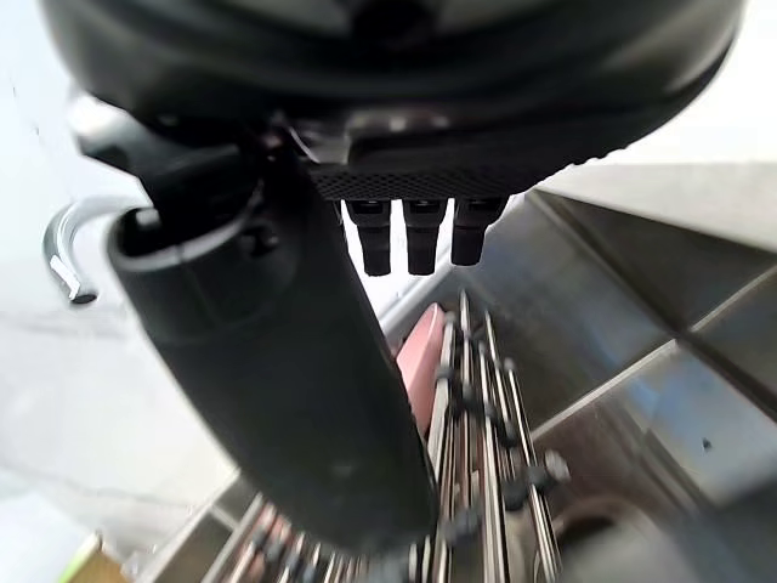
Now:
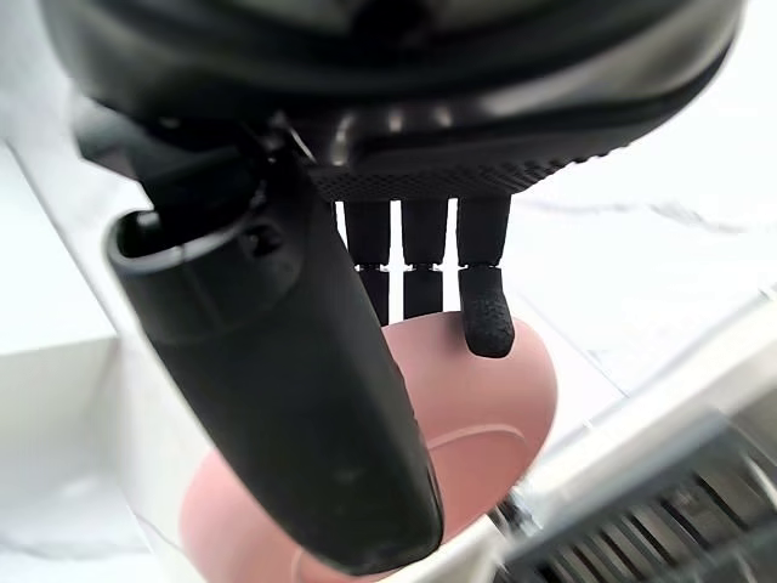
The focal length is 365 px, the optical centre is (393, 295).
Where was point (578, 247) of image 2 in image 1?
hidden
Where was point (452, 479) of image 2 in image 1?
hidden
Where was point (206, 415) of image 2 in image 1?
on the gripper
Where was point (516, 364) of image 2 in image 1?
hidden
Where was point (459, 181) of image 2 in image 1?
on the gripper
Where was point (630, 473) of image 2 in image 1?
[402, 310]
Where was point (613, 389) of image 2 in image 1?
hidden
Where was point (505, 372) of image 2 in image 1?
hidden
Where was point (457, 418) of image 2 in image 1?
hidden
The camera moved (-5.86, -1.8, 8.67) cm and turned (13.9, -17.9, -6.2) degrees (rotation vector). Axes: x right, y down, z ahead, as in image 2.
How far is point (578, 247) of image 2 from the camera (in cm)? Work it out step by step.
Match in image 1: hidden, so can't triangulate
Depth by eye ≈ 41.7 cm
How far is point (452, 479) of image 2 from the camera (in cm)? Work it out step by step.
Match in image 1: hidden, so can't triangulate
Depth by eye ≈ 14.5 cm
